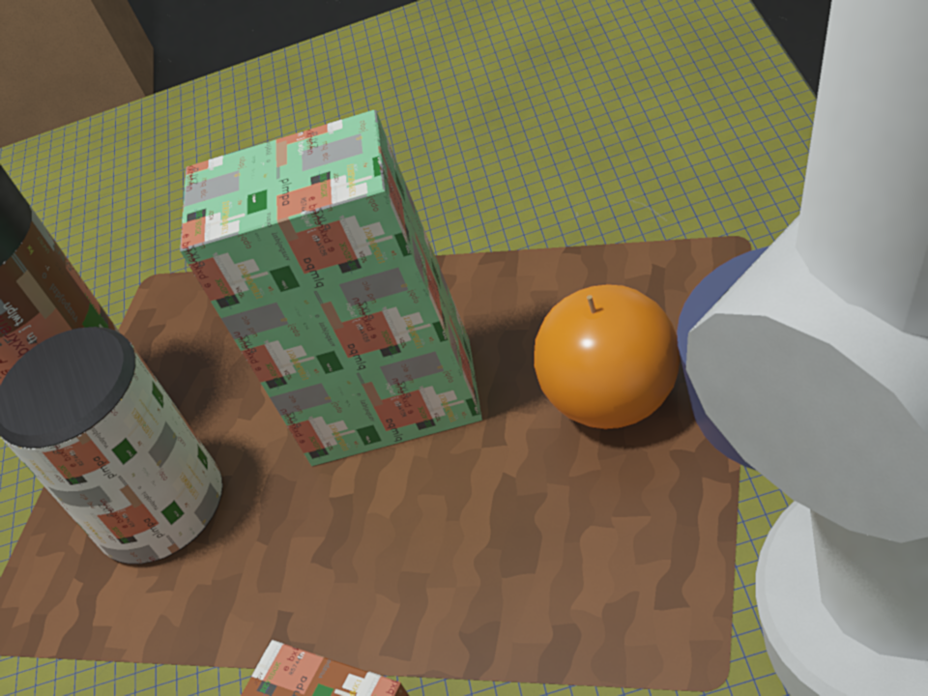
1. How much distance lies between pixel (236, 231) and pixel (26, 336), point to point, in centimeters?
15.1
2. Work out how far the can at (109, 445) is from the camera's viewpoint. Measure in centimeters.
57.8
3. What is the true 3D distance from the can at (109, 445) to the box at (331, 288), in centimeters?
12.8
4. what depth is the box at (331, 288) at
Measure in centimeters.
56.7
